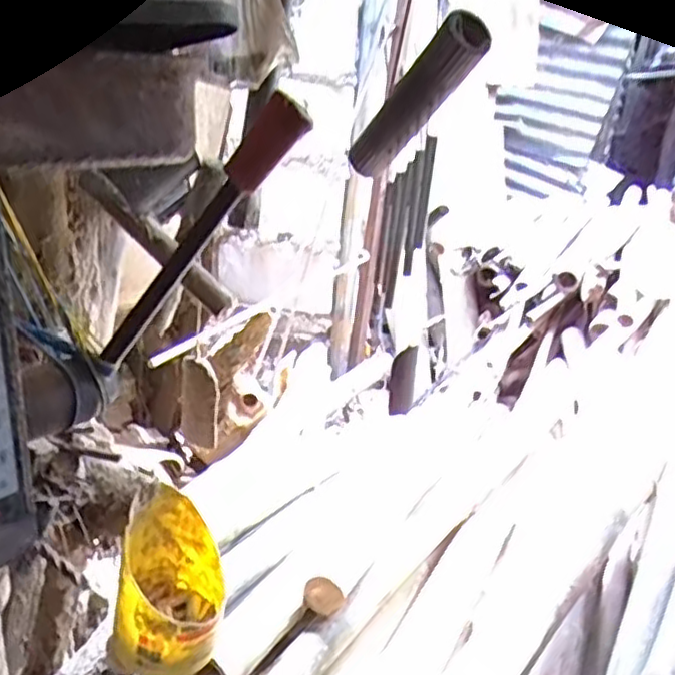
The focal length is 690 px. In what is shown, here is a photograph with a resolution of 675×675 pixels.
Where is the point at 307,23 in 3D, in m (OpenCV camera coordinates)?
(-0.079, -0.842, 1.843)

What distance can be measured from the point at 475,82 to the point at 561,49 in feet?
1.132

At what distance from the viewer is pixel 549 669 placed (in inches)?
28.74

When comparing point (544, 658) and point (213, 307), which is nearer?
point (213, 307)

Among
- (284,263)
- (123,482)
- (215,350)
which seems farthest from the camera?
(284,263)

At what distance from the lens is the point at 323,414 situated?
5.129ft

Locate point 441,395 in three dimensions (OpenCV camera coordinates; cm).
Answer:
(28.1, 15.6, 185.9)

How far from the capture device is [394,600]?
0.907 m

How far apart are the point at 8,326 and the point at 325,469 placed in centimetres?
132.4

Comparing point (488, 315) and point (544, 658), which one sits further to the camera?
point (488, 315)

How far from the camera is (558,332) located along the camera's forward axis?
1.989 m

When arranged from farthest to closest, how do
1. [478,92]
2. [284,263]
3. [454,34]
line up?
[478,92], [284,263], [454,34]

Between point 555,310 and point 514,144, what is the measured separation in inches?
43.65

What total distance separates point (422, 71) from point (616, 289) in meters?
1.530

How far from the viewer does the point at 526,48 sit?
2.566 metres

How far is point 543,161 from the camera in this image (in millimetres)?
2767

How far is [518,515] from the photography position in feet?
3.643

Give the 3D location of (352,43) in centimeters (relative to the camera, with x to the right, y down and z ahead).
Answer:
(3.8, -76.5, 179.0)

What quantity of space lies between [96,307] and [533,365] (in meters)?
1.508

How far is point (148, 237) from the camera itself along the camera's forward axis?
0.656 meters

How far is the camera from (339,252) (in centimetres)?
202.1

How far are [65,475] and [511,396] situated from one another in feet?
5.046

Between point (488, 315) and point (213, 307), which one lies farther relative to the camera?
point (488, 315)
